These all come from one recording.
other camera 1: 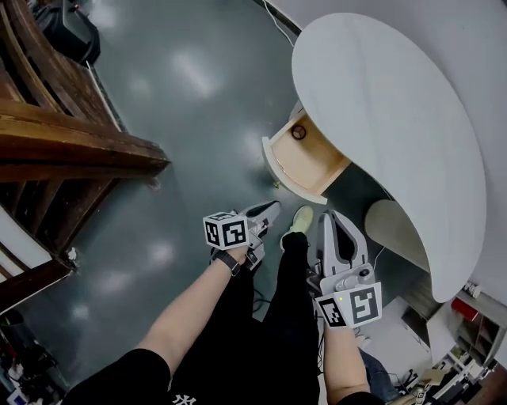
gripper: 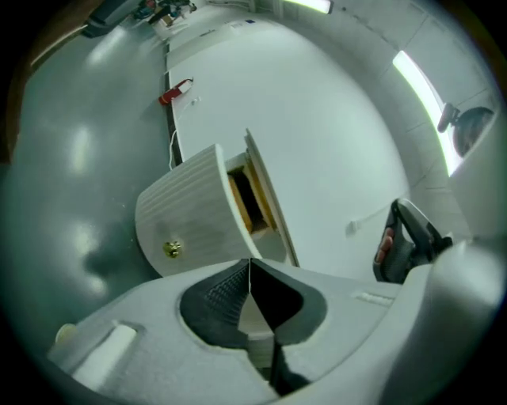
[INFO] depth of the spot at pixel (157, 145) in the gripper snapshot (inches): 33.9
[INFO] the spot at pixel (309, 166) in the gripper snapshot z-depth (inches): 34.4
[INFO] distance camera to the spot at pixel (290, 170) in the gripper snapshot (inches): 35.3
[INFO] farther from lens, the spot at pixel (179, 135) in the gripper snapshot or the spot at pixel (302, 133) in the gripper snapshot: spot at pixel (179, 135) in the gripper snapshot
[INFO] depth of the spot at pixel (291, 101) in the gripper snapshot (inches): 34.8
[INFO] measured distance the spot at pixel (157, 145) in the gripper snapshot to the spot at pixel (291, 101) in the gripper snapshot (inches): 50.9
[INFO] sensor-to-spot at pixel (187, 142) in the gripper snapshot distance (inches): 39.9
